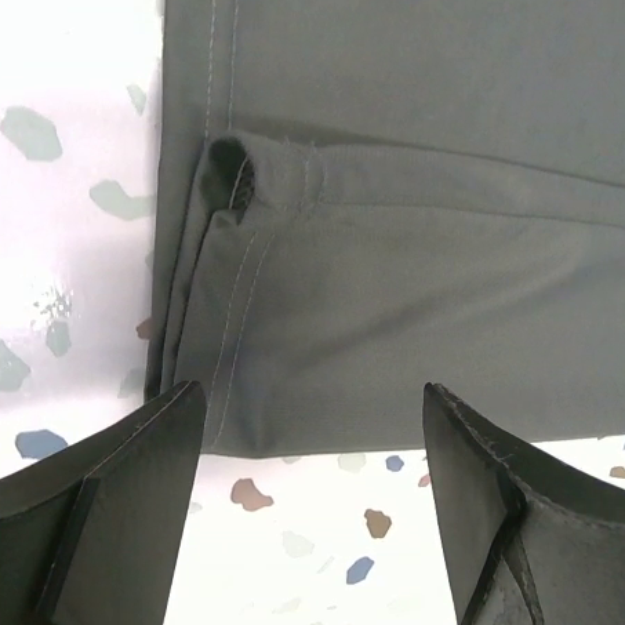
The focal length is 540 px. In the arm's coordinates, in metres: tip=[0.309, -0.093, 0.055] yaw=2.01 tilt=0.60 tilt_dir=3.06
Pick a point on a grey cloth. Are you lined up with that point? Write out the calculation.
Grey cloth: at (512, 209)
Where the gripper would land if lowered vertically: (275, 334)
Offset right in the image ≈ 0.093 m
Offset up in the image ≈ 0.039 m
Image right, in the arm's axes = (cos(yaw), sin(yaw)) = (cos(2.01), sin(2.01)) = (-0.425, 0.905)
Image up, in the arm's axes = (-sin(yaw), cos(yaw)) = (-0.905, -0.425)
Move = offset right × image right + offset up × image up = 0.093 × (-0.425, 0.905) + 0.039 × (-0.905, -0.425) = (-0.075, 0.068) m
Target = tip + move = (0.309, -0.093) + (-0.075, 0.068) = (0.234, -0.025) m
Distance to move = √((-0.075)² + 0.068²) = 0.101 m
Lined up (within 0.02 m)? 0.101 ≥ 0.02, so no
